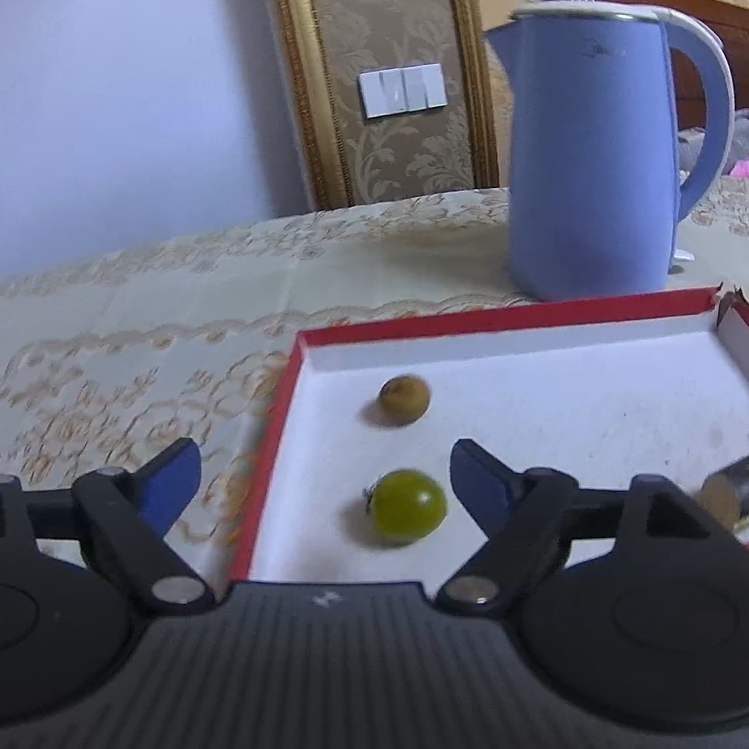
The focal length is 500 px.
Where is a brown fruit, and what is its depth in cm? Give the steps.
Position in the image: (404, 398)
Edge pixels: (386, 417), (422, 380)
Apparent size = √((422 - 386)² + (417 - 380)²) = 52 px
Real size ≈ 2.9 cm
Depth = focal length × real size / apparent size = 500 × 2.9 / 52 = 27.9 cm
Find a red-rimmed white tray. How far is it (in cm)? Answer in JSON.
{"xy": [676, 383], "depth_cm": 26.2}
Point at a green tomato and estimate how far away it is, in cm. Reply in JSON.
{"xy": [404, 504], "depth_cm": 20.8}
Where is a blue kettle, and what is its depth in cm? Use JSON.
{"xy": [598, 201], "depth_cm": 31.7}
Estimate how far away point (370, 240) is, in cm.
52.5
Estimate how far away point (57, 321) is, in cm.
51.1
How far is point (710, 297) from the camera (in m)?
0.280
